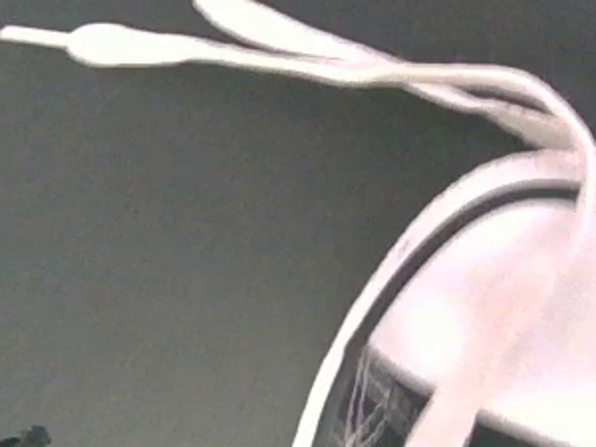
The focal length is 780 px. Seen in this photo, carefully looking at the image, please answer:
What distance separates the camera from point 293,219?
0.19m

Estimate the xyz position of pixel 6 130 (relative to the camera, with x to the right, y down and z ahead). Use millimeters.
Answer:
(-76, -25, 207)

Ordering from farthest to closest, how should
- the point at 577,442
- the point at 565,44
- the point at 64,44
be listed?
the point at 64,44 > the point at 565,44 > the point at 577,442

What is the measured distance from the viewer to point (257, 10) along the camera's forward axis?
200mm

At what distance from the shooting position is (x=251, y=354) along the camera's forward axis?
0.19 meters

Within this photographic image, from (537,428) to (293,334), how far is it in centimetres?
6.6

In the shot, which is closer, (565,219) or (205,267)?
(565,219)

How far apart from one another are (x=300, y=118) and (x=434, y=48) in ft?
0.12

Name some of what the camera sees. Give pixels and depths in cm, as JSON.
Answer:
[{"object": "sneaker", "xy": [547, 302], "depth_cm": 14.4}]

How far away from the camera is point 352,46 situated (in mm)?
195

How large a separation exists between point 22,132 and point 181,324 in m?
0.07

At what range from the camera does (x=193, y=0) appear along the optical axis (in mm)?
203

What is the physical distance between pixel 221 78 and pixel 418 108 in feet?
0.17

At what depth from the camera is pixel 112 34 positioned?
20.6 cm

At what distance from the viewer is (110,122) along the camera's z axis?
0.20 meters

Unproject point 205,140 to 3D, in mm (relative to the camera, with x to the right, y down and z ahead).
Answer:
(-23, -21, 198)

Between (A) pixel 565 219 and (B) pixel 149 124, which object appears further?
(B) pixel 149 124

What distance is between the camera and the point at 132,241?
19.8cm
